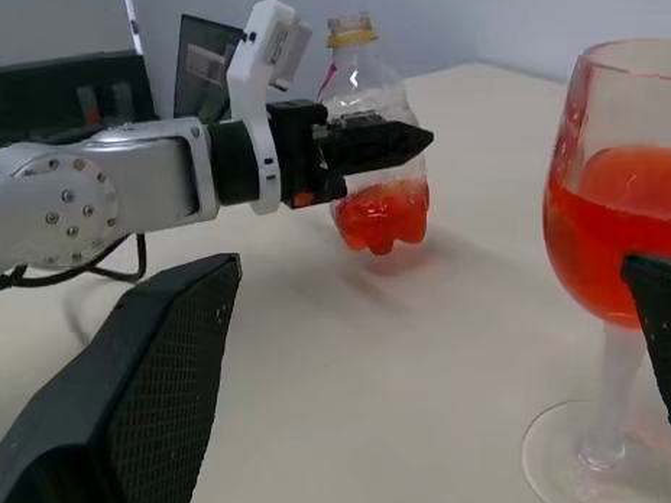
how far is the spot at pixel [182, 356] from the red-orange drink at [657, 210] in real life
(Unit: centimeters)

14.7 centimetres

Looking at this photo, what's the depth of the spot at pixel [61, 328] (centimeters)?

38.3 centimetres

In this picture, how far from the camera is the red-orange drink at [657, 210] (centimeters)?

16.3 centimetres

